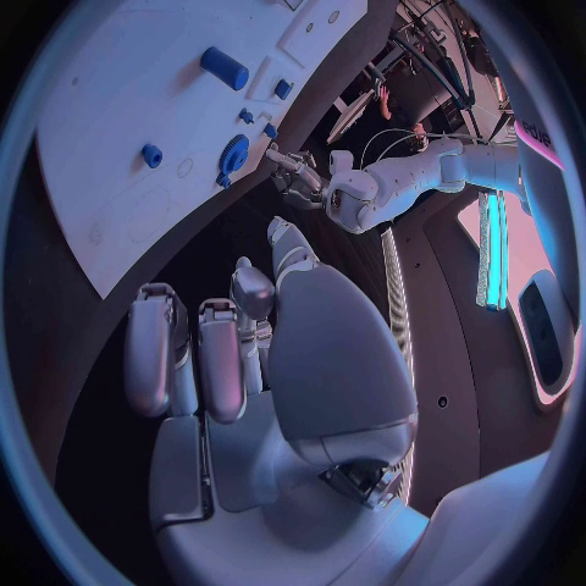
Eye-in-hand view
- Using depth, how far is point (149, 233) from the gear at (233, 154)? Roughly is fine.
- They're about 154 millimetres apart.
- Estimate the distance from the camera to point (427, 359). Roughly is fine.
- Approximately 1058 millimetres.
- what depth is the gear at (233, 154) at
Roughly is fine.
- 212 millimetres, roughly.
- Estimate the real-world distance between point (331, 235) and point (205, 193). Roughly is fine.
- Somewhere around 1217 millimetres.
- How far away does point (205, 193) sit from the point where this was shot? Roughly is fine.
- The depth is 241 millimetres.
- What's the difference between how far point (305, 127) is and how far point (149, 233) is from the camera? Roughly is fine.
- 304 millimetres more distance.
- How far off is point (151, 222) from whoever took this picture? Roughly is fine.
- Somewhere near 156 millimetres.
